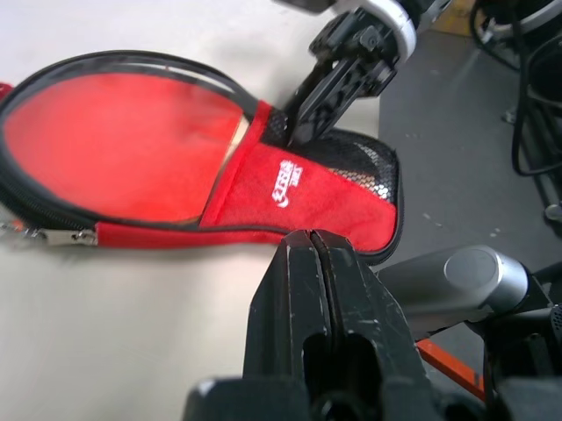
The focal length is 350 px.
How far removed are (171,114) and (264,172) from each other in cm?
8.3

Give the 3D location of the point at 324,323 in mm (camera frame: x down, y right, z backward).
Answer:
(19, 8, -61)

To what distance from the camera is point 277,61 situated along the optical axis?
344 millimetres

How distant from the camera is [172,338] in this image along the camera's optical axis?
0.575ft

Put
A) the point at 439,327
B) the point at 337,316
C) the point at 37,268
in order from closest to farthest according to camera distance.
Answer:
1. the point at 337,316
2. the point at 37,268
3. the point at 439,327

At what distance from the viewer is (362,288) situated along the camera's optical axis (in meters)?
0.07

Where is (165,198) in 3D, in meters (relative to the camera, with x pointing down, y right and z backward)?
(-0.008, -0.068, -0.203)

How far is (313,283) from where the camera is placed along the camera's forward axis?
0.07m

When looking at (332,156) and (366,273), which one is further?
(332,156)

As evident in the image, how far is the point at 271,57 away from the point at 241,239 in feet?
0.74

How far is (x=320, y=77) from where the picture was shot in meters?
0.24

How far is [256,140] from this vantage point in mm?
239

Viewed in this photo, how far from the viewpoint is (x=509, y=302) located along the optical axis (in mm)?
317

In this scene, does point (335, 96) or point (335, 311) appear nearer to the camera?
point (335, 311)

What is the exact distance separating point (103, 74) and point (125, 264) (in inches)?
5.77

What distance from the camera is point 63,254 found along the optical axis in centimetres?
18.6

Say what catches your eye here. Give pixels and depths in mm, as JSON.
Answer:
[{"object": "case", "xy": [290, 188], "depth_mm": 220}]

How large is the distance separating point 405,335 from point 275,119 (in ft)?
0.69
